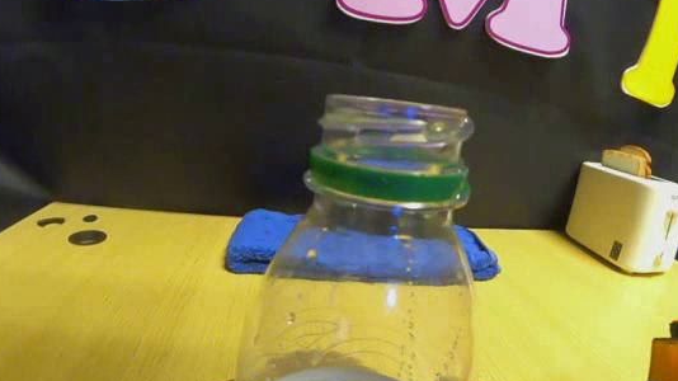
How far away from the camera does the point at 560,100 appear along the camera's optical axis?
0.549m

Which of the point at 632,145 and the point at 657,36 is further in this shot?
the point at 632,145

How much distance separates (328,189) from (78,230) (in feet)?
1.628

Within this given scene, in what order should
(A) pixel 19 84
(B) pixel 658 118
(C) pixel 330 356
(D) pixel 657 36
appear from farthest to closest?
(B) pixel 658 118, (D) pixel 657 36, (A) pixel 19 84, (C) pixel 330 356

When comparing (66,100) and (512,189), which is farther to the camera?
(512,189)

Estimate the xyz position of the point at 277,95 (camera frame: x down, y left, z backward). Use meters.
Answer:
(-0.131, 0.076, -0.487)

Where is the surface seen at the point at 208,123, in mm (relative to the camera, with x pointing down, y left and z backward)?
(-95, 163, -489)

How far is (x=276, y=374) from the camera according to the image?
0.284 feet

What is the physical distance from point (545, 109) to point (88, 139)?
0.651 m

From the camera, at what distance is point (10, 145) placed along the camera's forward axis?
0.444 m

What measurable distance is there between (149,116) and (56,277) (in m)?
0.250

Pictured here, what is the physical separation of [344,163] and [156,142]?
47.8 centimetres

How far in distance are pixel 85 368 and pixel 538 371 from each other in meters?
0.352

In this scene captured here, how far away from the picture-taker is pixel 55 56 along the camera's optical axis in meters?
0.406

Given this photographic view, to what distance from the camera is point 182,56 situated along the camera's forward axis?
44.3cm

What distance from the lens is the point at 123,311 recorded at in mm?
307

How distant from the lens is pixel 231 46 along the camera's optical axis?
448 millimetres

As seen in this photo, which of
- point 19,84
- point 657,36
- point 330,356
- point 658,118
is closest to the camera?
point 330,356

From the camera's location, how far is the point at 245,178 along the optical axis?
0.530 meters

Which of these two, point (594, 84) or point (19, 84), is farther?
point (594, 84)

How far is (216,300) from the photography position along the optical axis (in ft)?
1.156

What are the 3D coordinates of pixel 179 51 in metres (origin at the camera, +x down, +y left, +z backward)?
(-0.189, 0.191, -0.440)

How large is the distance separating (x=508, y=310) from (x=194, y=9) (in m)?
0.515
